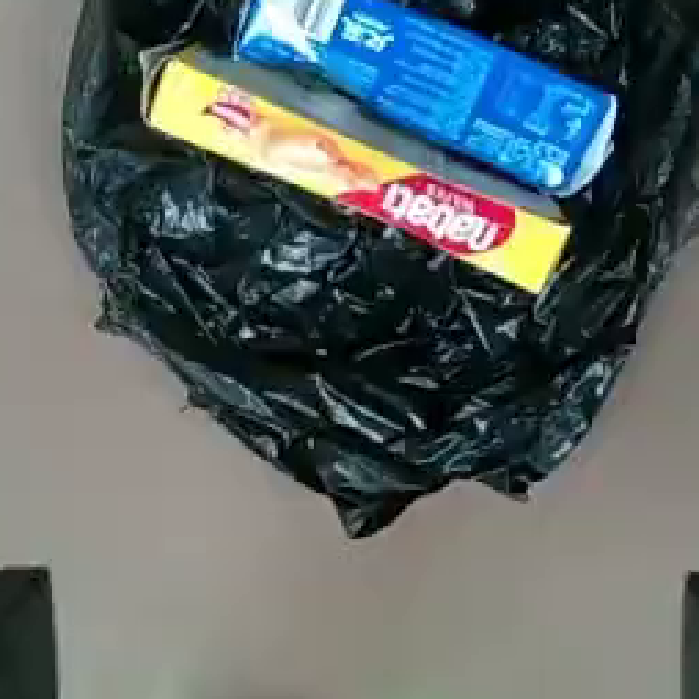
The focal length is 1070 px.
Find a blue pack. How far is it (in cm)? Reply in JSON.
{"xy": [422, 72], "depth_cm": 50.0}
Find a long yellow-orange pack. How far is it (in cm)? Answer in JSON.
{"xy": [359, 177], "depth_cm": 48.1}
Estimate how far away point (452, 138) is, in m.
0.51
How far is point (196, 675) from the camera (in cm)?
69.7
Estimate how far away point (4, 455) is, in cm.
63.5
